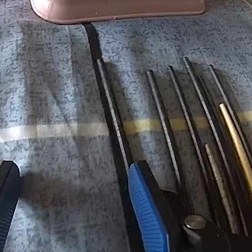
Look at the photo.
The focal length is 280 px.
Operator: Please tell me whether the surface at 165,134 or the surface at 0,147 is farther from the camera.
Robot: the surface at 165,134
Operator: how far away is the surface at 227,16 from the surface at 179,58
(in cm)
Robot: 8.6 cm
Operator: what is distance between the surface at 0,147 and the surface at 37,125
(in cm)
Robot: 2.2 cm
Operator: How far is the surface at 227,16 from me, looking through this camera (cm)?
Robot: 22.9 cm
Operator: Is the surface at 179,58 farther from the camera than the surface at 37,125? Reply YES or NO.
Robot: YES
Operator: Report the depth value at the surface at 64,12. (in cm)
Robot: 17.2 cm
